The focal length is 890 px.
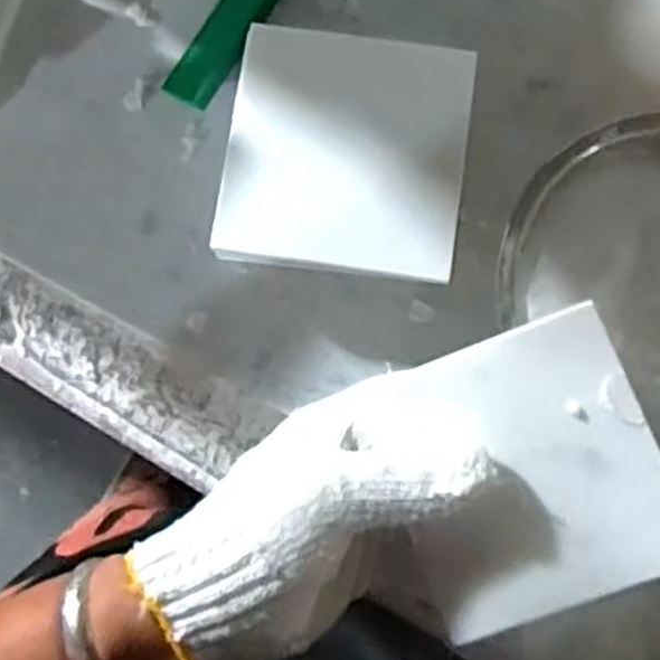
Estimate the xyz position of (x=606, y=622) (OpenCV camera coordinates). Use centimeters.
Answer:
(11.7, 11.9, 40.2)

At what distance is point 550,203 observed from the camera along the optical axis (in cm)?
37.1

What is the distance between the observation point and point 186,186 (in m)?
0.414

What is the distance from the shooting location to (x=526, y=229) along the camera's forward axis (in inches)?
14.54

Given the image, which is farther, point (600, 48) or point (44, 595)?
point (600, 48)

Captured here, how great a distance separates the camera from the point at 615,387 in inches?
13.42

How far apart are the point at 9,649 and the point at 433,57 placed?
0.278 m

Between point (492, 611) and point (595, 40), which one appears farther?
point (595, 40)

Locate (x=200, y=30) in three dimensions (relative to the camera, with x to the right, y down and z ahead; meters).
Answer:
(-0.062, -0.143, 0.407)

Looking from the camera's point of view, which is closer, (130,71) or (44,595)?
(44,595)

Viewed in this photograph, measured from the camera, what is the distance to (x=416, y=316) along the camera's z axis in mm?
404

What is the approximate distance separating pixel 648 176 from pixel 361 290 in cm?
13.4

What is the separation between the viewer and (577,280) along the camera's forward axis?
36.5 centimetres

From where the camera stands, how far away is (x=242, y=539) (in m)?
0.345

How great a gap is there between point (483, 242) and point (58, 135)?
20.8cm

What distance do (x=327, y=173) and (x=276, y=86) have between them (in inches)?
1.71

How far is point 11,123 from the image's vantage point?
0.423 metres

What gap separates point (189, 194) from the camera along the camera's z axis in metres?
0.414

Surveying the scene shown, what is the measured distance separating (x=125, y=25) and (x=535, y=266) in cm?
22.7

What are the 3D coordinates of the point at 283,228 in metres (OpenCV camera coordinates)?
(-0.019, -0.044, 0.371)

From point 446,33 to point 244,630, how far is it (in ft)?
0.877
